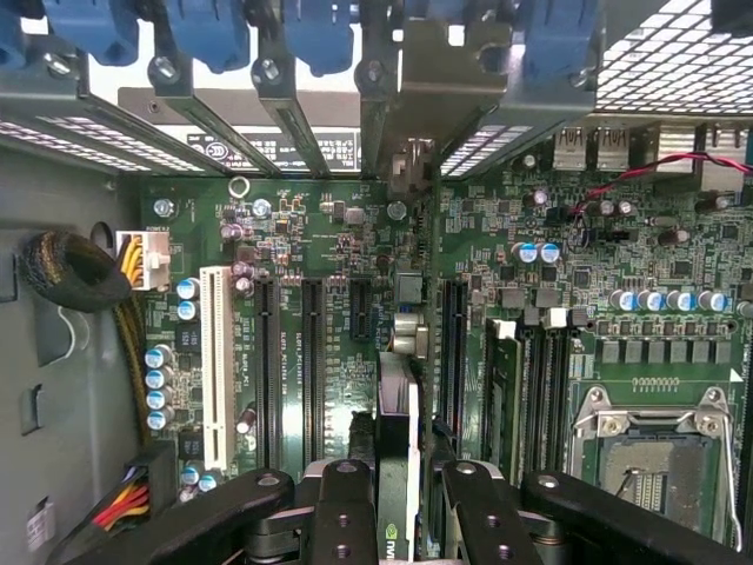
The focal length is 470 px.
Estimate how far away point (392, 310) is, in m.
0.204
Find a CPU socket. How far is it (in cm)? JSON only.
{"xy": [653, 430], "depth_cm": 21.2}
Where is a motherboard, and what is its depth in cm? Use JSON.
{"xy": [331, 236], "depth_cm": 20.1}
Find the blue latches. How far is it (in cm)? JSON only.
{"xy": [200, 28], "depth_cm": 7.7}
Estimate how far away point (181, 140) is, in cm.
13.5
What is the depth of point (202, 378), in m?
0.205
